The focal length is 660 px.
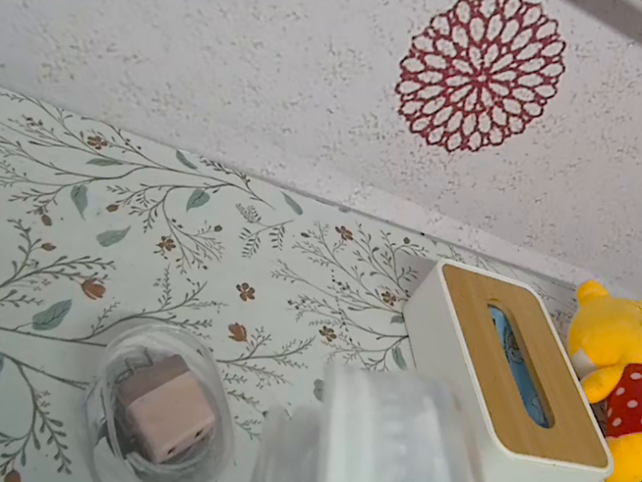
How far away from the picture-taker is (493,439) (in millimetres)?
467

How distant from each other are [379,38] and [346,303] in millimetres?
222

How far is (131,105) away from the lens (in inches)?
23.63

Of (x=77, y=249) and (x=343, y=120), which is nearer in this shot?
(x=77, y=249)

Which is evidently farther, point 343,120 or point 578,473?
point 343,120

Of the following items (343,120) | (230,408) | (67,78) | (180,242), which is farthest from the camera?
(343,120)

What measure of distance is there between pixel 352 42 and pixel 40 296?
319 millimetres

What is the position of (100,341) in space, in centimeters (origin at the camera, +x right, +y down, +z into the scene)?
(-13.6, 5.7, 43.3)

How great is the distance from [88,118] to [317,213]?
21.9cm

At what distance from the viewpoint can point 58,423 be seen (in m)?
0.390

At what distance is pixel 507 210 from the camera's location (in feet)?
2.423

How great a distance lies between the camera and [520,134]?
2.194ft

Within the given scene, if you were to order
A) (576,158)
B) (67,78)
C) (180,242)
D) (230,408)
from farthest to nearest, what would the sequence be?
(576,158) → (67,78) → (180,242) → (230,408)

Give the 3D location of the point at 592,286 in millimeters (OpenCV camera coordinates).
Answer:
(290, 44, 690)

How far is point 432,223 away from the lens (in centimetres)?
73.0

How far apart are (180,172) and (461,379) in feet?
0.926

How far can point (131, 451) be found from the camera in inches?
15.11

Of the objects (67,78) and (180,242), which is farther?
(67,78)

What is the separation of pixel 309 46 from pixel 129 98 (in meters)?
0.166

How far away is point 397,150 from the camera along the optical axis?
0.667 metres

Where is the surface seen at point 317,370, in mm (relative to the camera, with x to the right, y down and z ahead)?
(-2, 87, 500)

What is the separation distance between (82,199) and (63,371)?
140mm

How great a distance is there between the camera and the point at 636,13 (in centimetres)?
58.4
